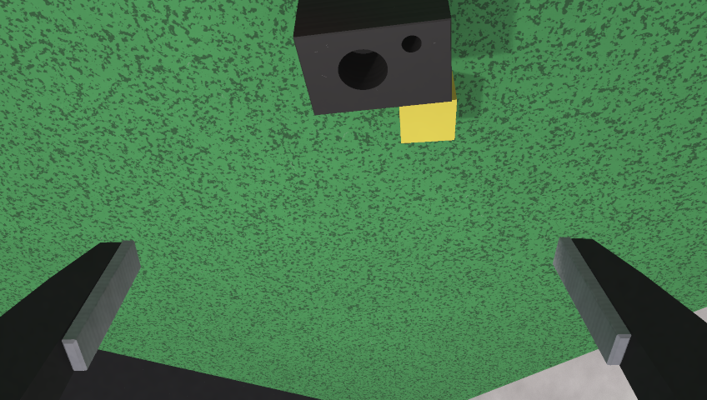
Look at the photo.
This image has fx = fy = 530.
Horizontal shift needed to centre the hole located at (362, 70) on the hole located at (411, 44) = 2.3 cm
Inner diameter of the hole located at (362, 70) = 2.1 cm
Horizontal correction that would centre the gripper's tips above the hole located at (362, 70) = 4.3 cm
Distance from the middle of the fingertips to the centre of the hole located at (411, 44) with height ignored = 3.7 cm
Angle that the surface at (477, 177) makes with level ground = 0 deg
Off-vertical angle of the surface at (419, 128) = 90 deg
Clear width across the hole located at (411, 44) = 0.8 cm
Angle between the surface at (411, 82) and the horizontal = 0 deg
